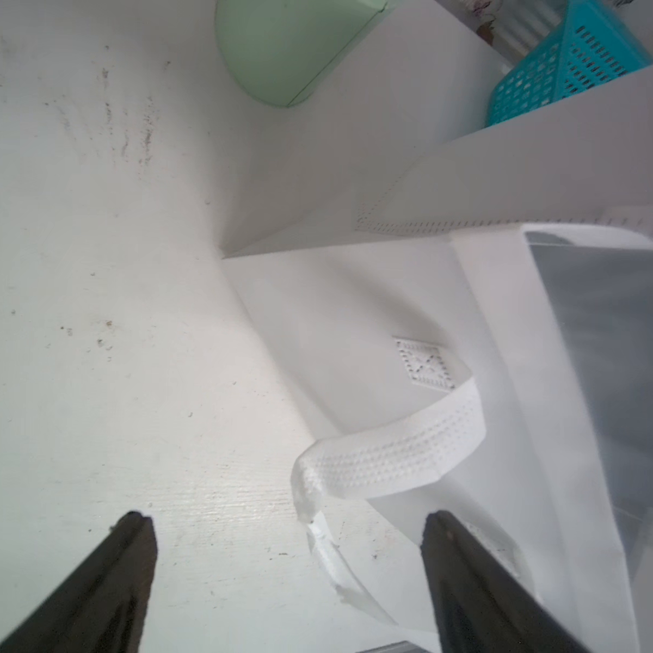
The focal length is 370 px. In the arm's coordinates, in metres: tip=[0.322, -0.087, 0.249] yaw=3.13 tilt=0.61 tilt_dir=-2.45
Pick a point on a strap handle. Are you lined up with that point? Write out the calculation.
Strap handle: at (399, 445)
Where the gripper would land if lowered vertically: (158, 364)
Gap right in the picture ≈ 0.044 m
Gap up in the picture ≈ 0.009 m (measured parallel to the ground, though from here the point appears below the landing spot)
Picture right, in the arm's axes = (cos(yaw), sin(yaw)) = (cos(3.13), sin(3.13)) = (-1.000, 0.012)
Picture up, in the arm's axes = (-sin(yaw), cos(yaw)) = (-0.012, -1.000)
Move = gap right × picture right + gap up × picture up = 0.044 × (-1.000, 0.012) + 0.009 × (-0.012, -1.000) = (-0.044, -0.008) m
Target = tip + move = (0.322, -0.087) + (-0.044, -0.008) = (0.278, -0.095) m
Distance to move = √((-0.044)² + (-0.008)²) = 0.045 m
Lined up (within 0.02 m)? 0.045 ≥ 0.02, so no
